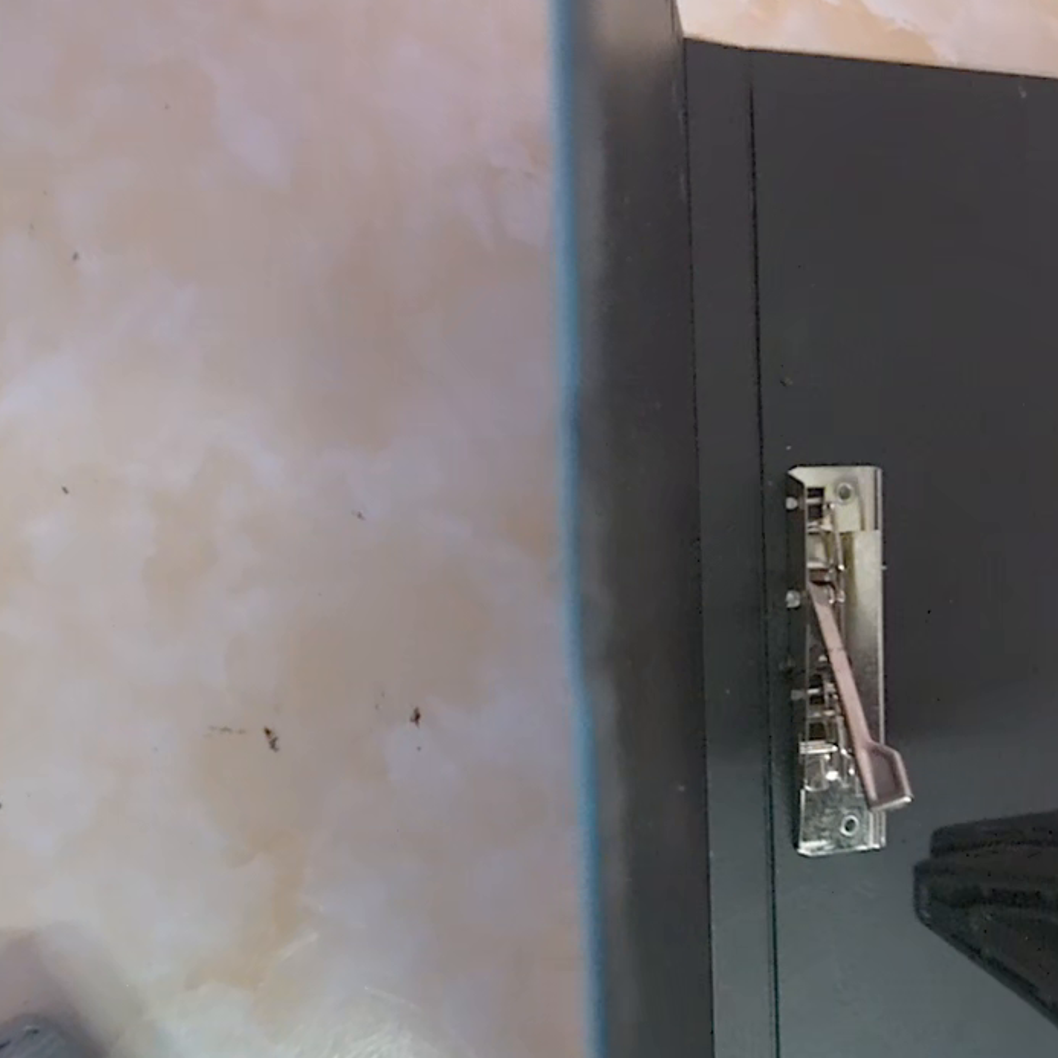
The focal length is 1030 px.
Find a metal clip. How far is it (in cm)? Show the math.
Location: (857, 780)
Endpoints: (836, 467), (855, 851)
Apparent span = √((855 − 836)² + (851 − 467)²) = 384 px
Actual span ≈ 10.0 cm
Distance from the camera = focal length × actual span / apparent span = 1030 × 10.0 / 384 = 26.8 cm
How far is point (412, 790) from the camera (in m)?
0.255
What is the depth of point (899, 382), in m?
0.286
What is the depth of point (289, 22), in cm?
23.9
